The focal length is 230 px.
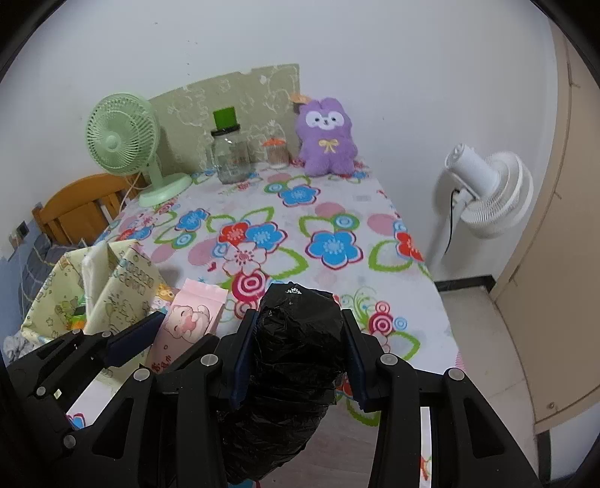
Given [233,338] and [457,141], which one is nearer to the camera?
[233,338]

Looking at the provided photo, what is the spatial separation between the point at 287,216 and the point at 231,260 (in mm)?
128

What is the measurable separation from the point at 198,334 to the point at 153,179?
1.925ft

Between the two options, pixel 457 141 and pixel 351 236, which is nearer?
pixel 351 236

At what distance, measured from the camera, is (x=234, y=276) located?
0.987 ft

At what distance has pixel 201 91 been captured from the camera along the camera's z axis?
0.477 metres

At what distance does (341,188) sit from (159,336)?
0.430m

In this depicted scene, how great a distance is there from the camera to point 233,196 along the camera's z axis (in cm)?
47.8

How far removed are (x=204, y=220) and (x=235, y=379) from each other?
399 millimetres

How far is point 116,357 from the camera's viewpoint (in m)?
0.095

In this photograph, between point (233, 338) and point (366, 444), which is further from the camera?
point (366, 444)

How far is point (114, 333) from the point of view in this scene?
6.43 inches

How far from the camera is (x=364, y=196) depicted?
0.431 metres

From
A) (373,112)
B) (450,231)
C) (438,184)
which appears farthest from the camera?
(438,184)

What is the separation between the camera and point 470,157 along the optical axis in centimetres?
43.1

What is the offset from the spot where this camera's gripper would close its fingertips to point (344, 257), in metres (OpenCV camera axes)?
(0.062, -0.036, 0.180)

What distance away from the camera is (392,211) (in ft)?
1.264

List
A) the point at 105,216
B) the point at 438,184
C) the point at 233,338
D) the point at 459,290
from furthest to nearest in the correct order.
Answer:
the point at 459,290 → the point at 105,216 → the point at 438,184 → the point at 233,338

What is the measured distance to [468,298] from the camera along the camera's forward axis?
1.030m

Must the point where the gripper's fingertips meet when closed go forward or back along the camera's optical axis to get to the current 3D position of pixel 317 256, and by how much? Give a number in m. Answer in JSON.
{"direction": "forward", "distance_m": 0.186}

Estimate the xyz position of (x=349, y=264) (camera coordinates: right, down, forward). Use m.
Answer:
(0.068, 0.009, 0.299)

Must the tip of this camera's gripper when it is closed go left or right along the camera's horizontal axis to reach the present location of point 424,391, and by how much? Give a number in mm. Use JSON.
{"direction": "right", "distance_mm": 43}

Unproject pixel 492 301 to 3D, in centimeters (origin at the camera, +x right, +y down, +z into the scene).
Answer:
(112.7, 25.8, 96.4)

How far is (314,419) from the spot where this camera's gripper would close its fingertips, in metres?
0.057

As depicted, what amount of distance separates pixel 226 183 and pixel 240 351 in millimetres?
525

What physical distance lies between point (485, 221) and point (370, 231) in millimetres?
399

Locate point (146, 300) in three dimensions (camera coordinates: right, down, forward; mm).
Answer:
(-177, 50, 224)
